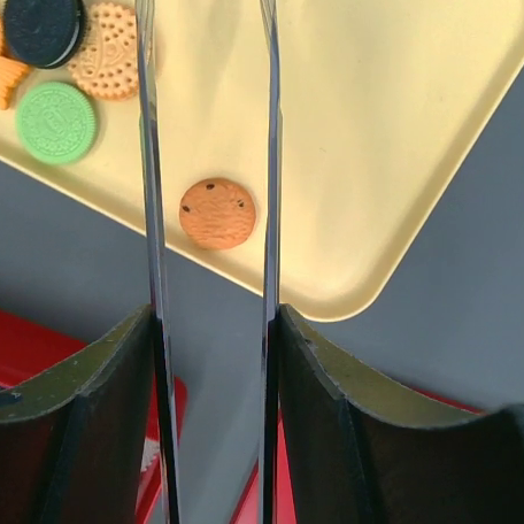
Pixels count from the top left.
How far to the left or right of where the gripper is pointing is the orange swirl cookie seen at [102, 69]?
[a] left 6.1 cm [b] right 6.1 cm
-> a
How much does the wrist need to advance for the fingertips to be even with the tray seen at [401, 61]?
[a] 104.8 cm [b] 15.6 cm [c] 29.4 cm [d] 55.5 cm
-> b
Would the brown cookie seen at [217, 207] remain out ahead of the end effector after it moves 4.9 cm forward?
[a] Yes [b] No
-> a
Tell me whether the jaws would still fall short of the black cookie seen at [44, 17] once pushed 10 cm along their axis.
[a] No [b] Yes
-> b
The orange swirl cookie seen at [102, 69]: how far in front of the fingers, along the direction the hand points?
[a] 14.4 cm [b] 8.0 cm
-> a
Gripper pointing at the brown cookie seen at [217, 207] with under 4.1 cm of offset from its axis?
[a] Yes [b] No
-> b
